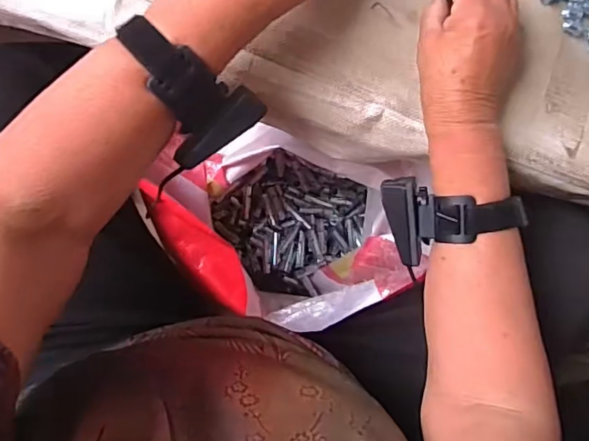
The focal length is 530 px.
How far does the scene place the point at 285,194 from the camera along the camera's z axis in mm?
637

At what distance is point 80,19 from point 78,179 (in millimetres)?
158

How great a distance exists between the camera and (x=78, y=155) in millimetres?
301

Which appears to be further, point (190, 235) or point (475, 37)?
point (190, 235)

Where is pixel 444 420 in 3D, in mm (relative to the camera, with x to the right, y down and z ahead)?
(107, 142, 374)

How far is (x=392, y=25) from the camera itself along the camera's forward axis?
0.42m

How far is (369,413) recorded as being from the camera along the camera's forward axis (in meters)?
0.36

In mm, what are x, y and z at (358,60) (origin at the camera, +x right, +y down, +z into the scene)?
(51, -128, 420)

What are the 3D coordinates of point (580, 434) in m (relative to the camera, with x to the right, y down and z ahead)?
(0.370, 0.277, 0.679)

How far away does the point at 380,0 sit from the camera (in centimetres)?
42.5

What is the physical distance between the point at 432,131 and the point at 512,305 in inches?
5.46

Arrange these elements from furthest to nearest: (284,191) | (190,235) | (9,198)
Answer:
1. (284,191)
2. (190,235)
3. (9,198)

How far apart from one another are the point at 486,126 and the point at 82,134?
0.897ft

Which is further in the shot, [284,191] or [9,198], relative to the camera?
[284,191]

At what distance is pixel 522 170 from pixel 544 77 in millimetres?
79

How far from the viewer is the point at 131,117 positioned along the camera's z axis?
0.31 meters

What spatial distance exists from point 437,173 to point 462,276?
0.258ft

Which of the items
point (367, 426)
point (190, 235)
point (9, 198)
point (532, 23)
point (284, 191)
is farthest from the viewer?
point (284, 191)

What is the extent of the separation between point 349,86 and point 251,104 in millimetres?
94

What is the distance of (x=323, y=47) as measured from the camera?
416 millimetres

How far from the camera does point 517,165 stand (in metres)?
0.44

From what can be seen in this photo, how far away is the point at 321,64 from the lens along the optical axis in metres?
0.42
